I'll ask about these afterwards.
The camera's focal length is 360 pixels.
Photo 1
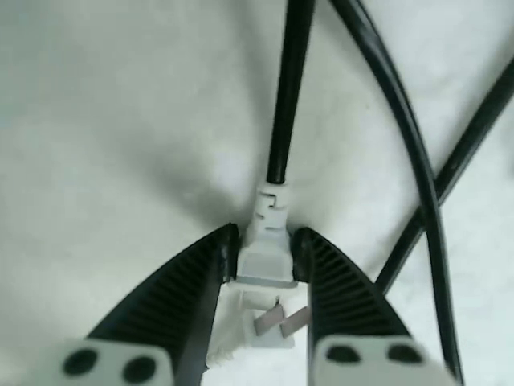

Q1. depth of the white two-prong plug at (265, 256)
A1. 12.5 centimetres

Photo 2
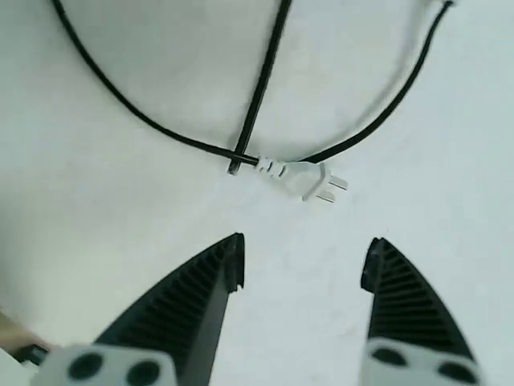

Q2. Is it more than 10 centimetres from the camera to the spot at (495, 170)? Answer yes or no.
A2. Yes

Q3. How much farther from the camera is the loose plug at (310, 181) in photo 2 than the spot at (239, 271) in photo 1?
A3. 9.0 centimetres

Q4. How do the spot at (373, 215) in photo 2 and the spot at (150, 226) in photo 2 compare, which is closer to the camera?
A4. The spot at (150, 226) in photo 2

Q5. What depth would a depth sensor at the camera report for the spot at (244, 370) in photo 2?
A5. 23.8 centimetres

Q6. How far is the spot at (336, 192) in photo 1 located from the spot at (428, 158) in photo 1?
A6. 3.0 centimetres

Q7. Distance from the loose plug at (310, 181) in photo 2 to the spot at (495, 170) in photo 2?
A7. 14.5 centimetres

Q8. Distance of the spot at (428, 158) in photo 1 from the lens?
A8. 11.2 centimetres

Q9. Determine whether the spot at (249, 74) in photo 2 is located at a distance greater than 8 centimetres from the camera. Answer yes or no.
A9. Yes

